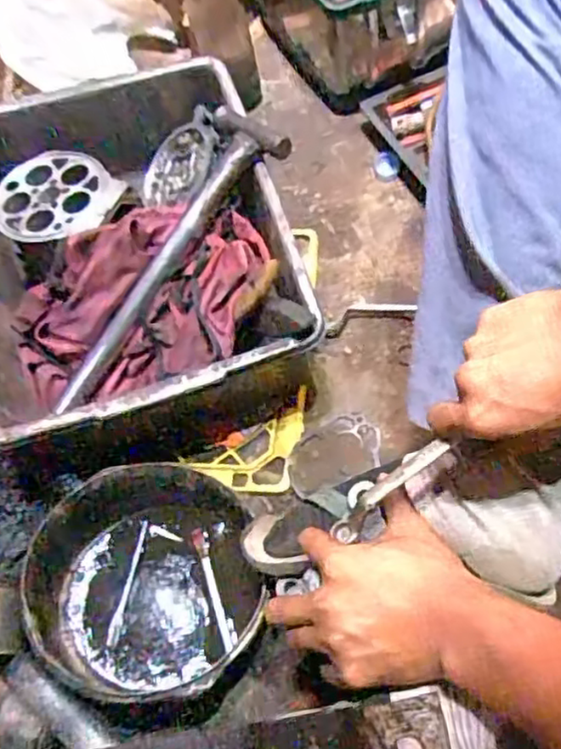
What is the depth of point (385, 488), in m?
0.444
